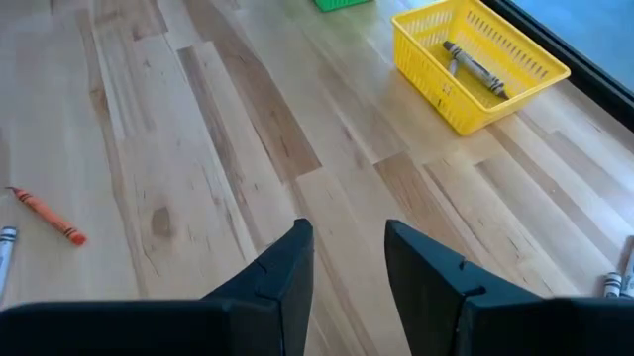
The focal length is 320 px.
Determine whether the yellow bin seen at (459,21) is within 90 centimeters of the end-effector fingertips. Yes
Robot, how far forward along the tool axis is the orange crayon from your fingertips in centimeters? No need to be exact. Tell me briefly. The orange crayon: 16 centimeters.
From the jaws, how far left or right is the orange crayon in centimeters? No need to be exact. Tell me briefly. Best guess: 27 centimeters to the left.
